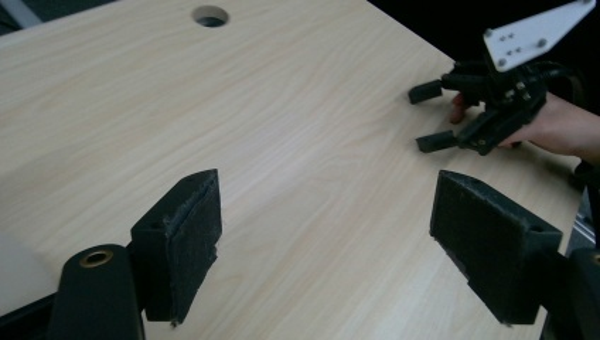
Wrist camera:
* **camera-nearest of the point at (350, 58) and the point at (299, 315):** The point at (299, 315)
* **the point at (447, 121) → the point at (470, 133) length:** 8.8 cm
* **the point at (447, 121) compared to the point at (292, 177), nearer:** The point at (292, 177)
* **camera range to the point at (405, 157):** 36.1 cm
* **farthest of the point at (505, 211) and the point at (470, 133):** The point at (470, 133)
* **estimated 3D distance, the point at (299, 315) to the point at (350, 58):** 34.1 cm
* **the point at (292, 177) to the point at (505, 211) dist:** 25.1 cm
